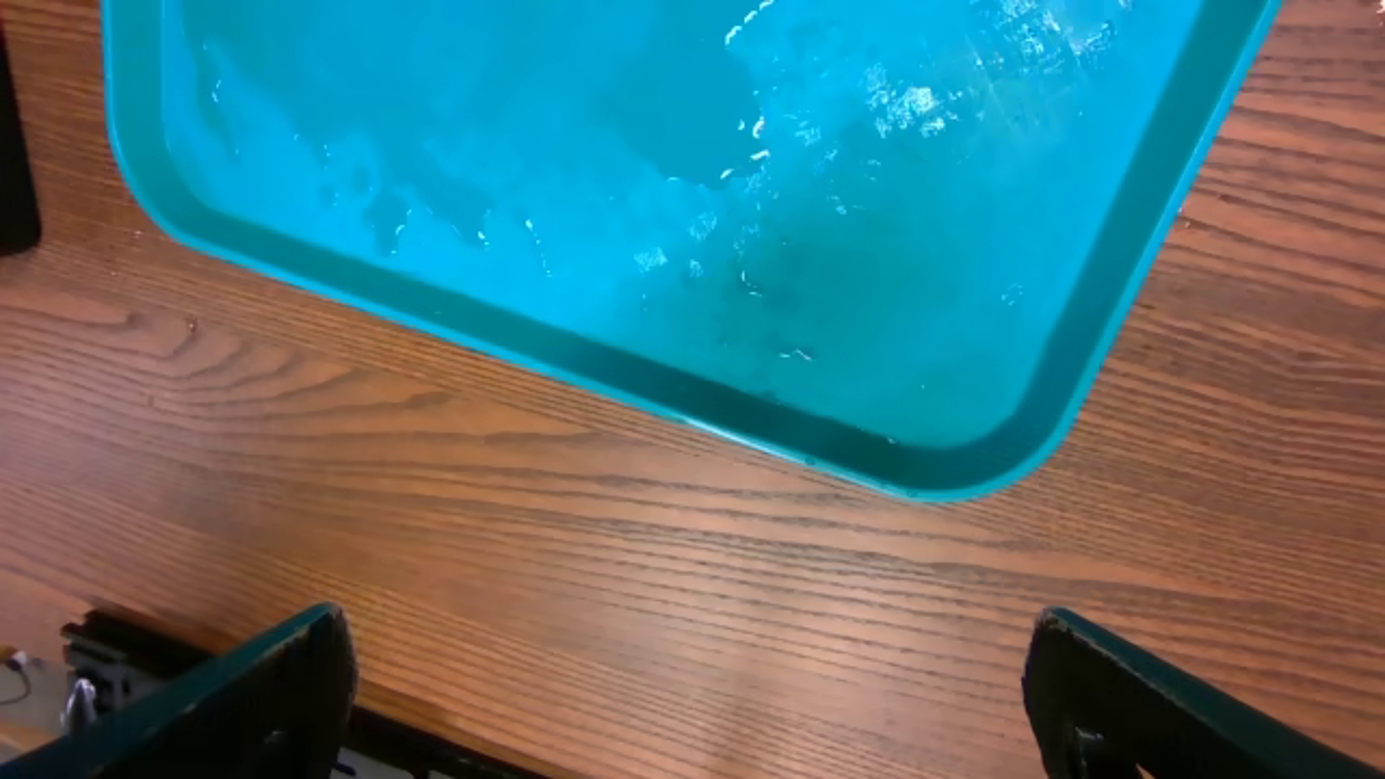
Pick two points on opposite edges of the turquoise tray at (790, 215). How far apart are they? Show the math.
Physical size ~ 37.3 cm
Edges: (200, 249), (1156, 249)
Apparent size = 1156 - 200 = 956 px
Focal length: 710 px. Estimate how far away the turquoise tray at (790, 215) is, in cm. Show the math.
Depth = focal length * physical size / apparent size = 710 * 37.3 / 956 = 27.7 cm
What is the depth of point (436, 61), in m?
0.27
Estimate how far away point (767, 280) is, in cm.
26.5
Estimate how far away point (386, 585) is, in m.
0.36
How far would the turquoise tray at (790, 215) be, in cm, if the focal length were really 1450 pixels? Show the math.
Depth = focal length * physical size / apparent size = 1450 * 37.3 / 956 = 56.6 cm
